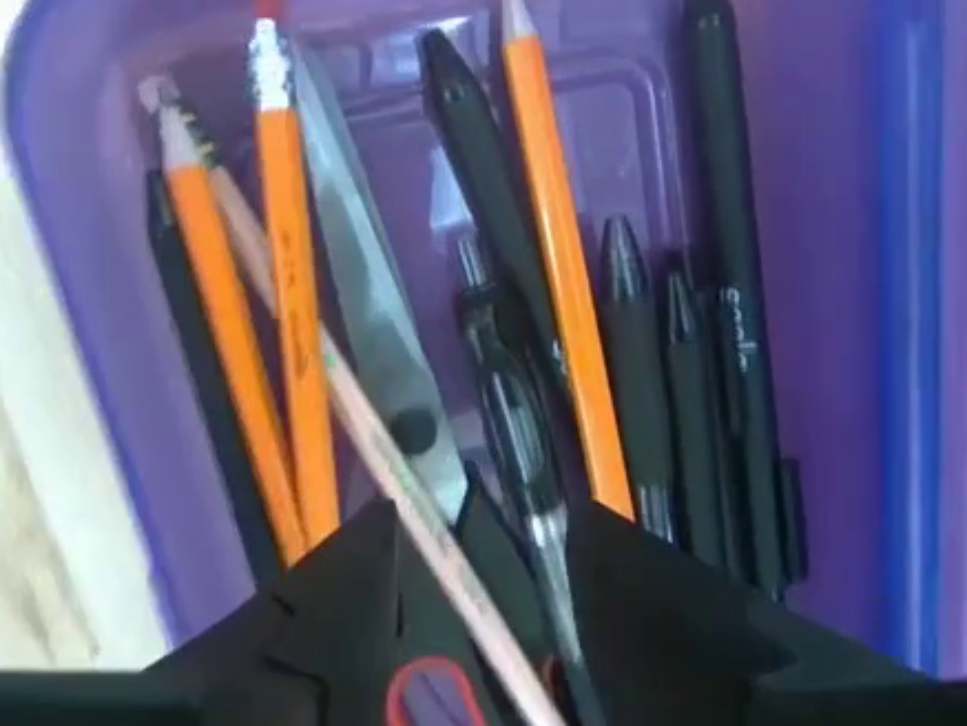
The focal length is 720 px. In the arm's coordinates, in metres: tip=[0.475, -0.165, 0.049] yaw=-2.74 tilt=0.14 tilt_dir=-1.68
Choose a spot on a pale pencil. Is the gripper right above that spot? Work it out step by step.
Pale pencil: pixel (359, 419)
Where the gripper would land: (451, 438)
Gap right in the picture ≈ -0.019 m
Gap up in the picture ≈ 0.006 m
Picture right, in the arm's axes = (cos(yaw), sin(yaw)) = (cos(-2.74), sin(-2.74)) = (-0.920, -0.391)
Picture up, in the arm's axes = (-sin(yaw), cos(yaw)) = (0.391, -0.920)
Move = gap right · picture right + gap up · picture up = -0.019 · (-0.920, -0.391) + 0.006 · (0.391, -0.920) = (0.020, 0.002) m
Target = tip + move = (0.475, -0.165) + (0.020, 0.002) = (0.495, -0.163) m
Distance to move = √(0.020² + 0.002²) = 0.02010 m
Lined up (within 0.02 m)? 0.02010 ≥ 0.02, so no
